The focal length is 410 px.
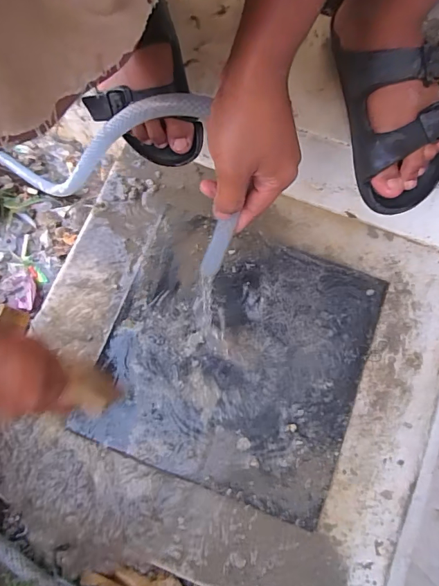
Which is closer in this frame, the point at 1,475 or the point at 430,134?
the point at 430,134

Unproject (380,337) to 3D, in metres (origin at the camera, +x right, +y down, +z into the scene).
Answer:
(0.222, 0.061, 0.562)

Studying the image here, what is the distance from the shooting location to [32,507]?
0.528 m

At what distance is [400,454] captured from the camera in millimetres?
534

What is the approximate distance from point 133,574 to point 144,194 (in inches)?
20.13

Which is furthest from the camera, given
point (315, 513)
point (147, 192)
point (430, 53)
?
point (147, 192)

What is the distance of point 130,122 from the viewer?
15.84 inches

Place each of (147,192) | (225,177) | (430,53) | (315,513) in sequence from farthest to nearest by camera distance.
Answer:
(147,192) > (315,513) > (430,53) > (225,177)

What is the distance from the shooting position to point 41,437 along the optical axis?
0.548 metres

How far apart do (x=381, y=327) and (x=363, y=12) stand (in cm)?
37.5

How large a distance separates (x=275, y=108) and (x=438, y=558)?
0.449 meters

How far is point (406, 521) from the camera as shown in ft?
1.666

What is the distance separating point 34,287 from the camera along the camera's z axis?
0.667m

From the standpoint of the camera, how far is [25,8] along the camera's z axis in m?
0.138

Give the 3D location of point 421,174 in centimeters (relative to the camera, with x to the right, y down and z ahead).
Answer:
(20.9, -12.3, 41.8)

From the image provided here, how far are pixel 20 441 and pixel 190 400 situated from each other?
0.740ft

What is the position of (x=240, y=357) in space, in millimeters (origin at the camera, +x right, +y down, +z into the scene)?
(29, 86, 558)

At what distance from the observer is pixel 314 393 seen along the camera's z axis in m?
0.545

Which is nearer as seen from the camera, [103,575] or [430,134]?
[430,134]

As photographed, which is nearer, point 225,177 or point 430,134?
point 225,177

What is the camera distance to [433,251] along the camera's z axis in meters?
0.586

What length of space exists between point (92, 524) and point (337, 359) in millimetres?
374

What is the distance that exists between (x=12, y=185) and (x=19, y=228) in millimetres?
83
